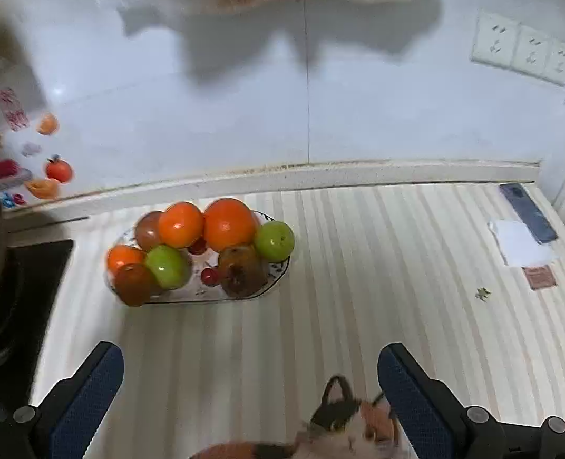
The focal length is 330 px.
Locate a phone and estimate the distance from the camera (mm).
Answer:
(527, 212), 515 mm

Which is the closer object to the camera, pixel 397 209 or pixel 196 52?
pixel 196 52

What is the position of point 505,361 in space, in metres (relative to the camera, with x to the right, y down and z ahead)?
(0.313, 0.170, 0.343)

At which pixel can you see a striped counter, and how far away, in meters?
(357,318), 0.404 meters

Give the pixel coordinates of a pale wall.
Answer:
(357, 107)

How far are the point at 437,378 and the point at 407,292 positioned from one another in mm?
128

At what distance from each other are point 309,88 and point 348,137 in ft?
0.367

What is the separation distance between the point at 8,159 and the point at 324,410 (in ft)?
2.155

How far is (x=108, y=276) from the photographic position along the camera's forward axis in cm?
42.4

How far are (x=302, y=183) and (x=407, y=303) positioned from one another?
26.6 cm

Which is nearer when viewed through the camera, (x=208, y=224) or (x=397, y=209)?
(x=208, y=224)

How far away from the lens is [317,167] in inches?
21.38

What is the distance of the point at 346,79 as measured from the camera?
0.432m

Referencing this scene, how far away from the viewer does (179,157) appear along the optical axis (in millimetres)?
508

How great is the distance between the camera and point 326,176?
1.813 ft

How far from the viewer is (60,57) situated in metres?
0.334

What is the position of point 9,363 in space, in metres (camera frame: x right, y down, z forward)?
(-0.422, 0.203, 0.340)

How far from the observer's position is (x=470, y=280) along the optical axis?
43.2 cm

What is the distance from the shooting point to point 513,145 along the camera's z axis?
528 millimetres

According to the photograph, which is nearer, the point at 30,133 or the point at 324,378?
the point at 324,378

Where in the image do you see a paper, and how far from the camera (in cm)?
(520, 244), 46.7 cm
